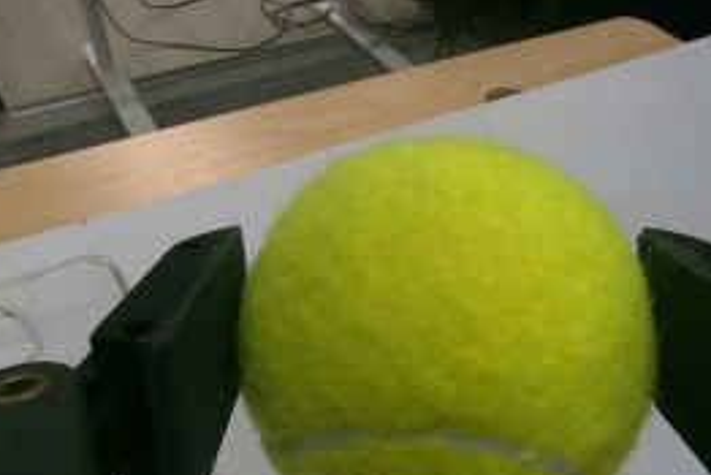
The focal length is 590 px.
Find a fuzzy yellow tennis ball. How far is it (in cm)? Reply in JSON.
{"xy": [449, 343], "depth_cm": 7.0}
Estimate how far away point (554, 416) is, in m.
0.07
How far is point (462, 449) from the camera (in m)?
0.07
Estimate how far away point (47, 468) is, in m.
0.06
